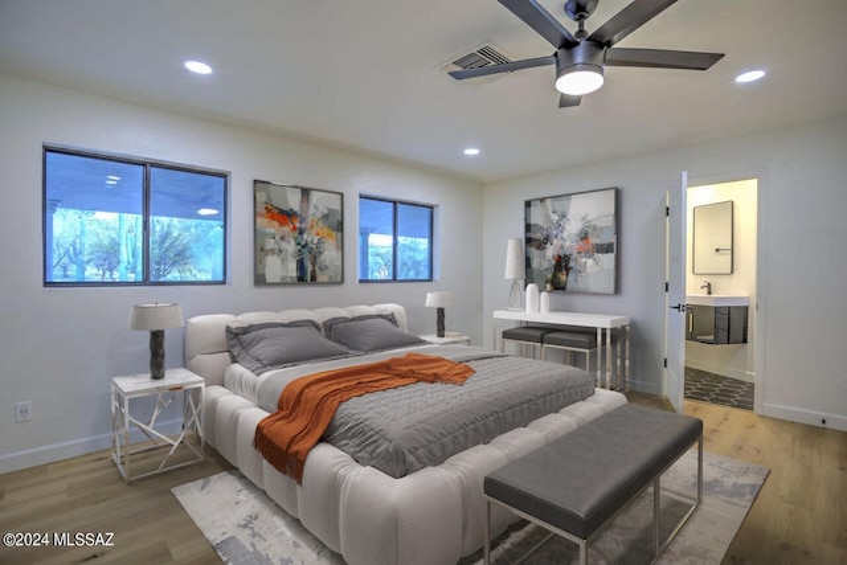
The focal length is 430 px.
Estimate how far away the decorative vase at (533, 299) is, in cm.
490.2
